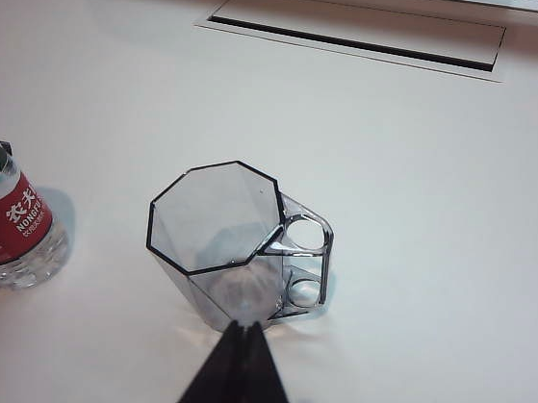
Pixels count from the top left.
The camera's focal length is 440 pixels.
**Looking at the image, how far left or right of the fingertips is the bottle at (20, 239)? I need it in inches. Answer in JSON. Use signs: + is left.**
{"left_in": 7.4}

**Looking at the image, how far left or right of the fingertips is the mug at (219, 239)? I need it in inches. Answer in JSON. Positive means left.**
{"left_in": 1.7}

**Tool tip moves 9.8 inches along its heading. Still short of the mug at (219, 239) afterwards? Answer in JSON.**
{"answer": false}

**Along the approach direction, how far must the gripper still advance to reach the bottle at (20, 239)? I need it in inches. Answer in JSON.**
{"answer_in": 7.0}

